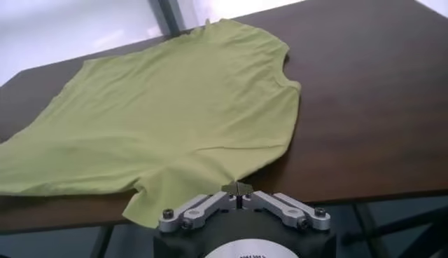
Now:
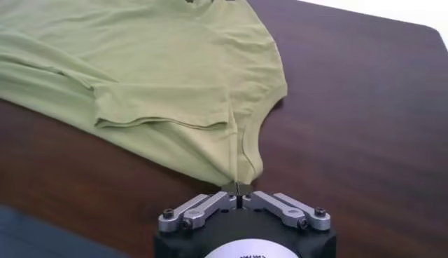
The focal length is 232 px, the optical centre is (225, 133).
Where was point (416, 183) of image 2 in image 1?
[431, 71]
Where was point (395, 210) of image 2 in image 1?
[426, 94]
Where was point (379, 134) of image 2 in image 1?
[382, 54]
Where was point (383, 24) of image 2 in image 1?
out of view
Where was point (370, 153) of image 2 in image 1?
[383, 68]
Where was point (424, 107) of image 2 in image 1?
[407, 23]
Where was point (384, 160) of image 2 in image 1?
[397, 68]
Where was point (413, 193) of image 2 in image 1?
[433, 78]
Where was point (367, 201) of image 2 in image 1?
[400, 98]
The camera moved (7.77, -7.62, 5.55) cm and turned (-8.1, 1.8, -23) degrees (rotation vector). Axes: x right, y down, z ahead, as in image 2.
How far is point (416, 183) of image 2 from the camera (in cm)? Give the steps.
In image 1: (431, 71)
Lens distortion: small
Corrected for the turn = (431, 71) rotated by (8.1, -1.8, 23) degrees = (437, 123)
Parallax in y = 123 - 183 = -60 px
Pixels from centre = 123 - 133 = -10 px
Depth = (focal length * move down - pixels from centre * move ahead) / parallax = (232 * (-7.62) - (-10) * 5.55) / (-60) = (-1767.84 - (-55.5)) / (-60) = -1712.34 / (-60) = 28.5 cm
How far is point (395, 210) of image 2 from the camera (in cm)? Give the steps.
In image 1: (426, 94)
Lens distortion: small
Corrected for the turn = (426, 94) rotated by (8.1, -1.8, 23) degrees = (421, 142)
Parallax in y = 142 - 210 = -68 px
Pixels from centre = 142 - 133 = 9 px
Depth = (focal length * move down - pixels from centre * move ahead) / parallax = (232 * (-7.62) - 9 * 5.55) / (-68) = (-1767.84 - 49.95) / (-68) = -1817.79 / (-68) = 26.7 cm
